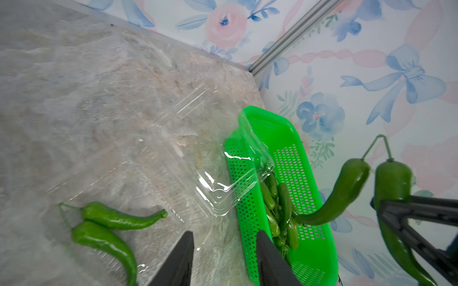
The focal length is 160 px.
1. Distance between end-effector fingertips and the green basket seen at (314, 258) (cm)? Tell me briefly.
Looks like 43.5 cm.
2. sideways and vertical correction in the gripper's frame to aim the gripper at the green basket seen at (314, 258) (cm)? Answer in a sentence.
It's 22.2 cm right and 33.0 cm down.
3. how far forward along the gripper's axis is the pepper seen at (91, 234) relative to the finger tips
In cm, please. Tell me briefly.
5.1 cm more.
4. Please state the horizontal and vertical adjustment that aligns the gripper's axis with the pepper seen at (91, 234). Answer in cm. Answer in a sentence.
It's 14.5 cm left and 7.0 cm down in the gripper's frame.
